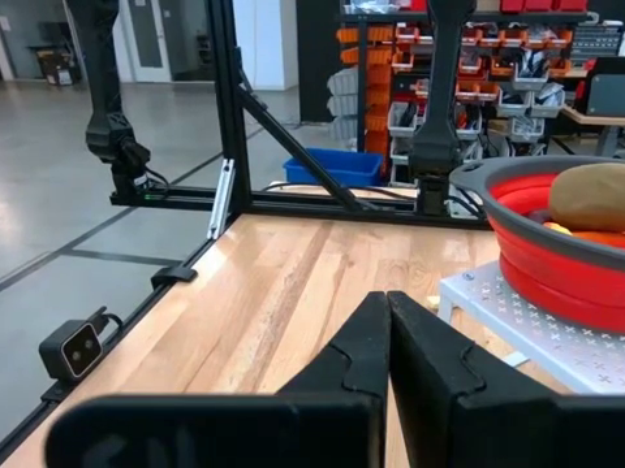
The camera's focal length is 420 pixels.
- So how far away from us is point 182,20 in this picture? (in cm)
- ~584.8 centimeters
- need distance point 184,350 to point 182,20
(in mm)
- ~6382 millimeters
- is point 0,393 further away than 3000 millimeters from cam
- no
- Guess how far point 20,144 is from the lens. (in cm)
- ~457.1 centimeters
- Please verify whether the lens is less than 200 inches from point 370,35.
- yes
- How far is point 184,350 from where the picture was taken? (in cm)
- ~48.3 centimeters
